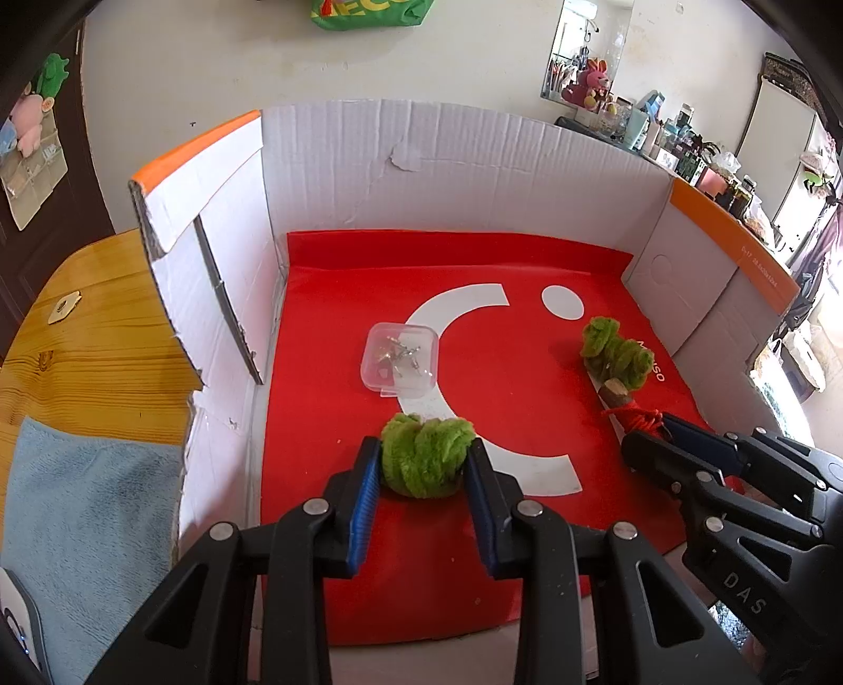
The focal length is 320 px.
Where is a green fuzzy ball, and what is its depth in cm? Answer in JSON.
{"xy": [422, 457], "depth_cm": 10.6}
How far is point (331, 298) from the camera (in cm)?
17.9
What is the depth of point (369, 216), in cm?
17.4
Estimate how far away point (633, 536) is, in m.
0.060
